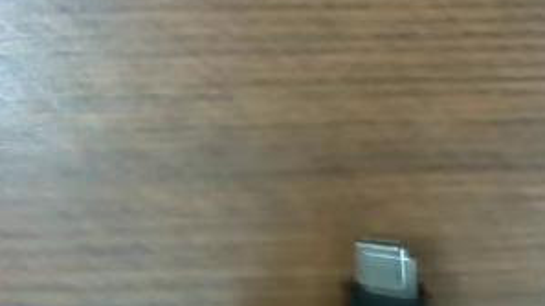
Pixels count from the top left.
Judging by eye, the spot at (x=162, y=297) is 89 mm from the camera.
The distance from the camera to the spot at (x=92, y=26) comes out to 82 mm.
The estimated depth of the spot at (x=226, y=235) from the camera is 86 mm.
The camera sees the spot at (x=182, y=24) at a depth of 81 mm.
In camera coordinates, the spot at (x=351, y=273) has a depth of 85 mm.
As the crow flies, the spot at (x=351, y=273) to the spot at (x=182, y=24) is 41 mm.
The estimated distance from the spot at (x=461, y=251) to the spot at (x=162, y=297) is 44 mm.
